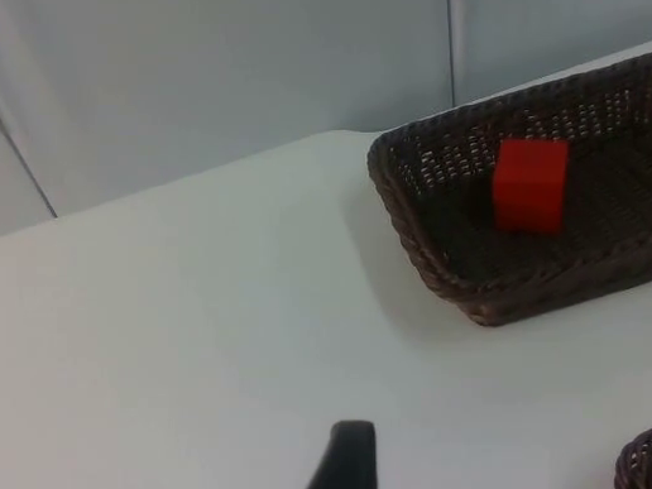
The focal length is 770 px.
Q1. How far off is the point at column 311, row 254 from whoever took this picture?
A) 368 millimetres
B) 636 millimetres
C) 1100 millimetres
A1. B

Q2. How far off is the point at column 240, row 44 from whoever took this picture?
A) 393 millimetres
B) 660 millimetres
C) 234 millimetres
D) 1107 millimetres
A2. B

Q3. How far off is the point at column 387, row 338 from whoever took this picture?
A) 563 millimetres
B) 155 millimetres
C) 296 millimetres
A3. A

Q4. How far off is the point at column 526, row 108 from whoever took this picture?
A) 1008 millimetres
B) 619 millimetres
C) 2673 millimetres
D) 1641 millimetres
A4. B

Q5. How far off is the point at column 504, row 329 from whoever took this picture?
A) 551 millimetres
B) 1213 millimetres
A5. A

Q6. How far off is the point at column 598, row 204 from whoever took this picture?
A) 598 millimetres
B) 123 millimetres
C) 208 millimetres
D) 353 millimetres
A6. A

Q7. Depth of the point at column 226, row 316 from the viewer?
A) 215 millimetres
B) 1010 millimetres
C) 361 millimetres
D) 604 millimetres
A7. D

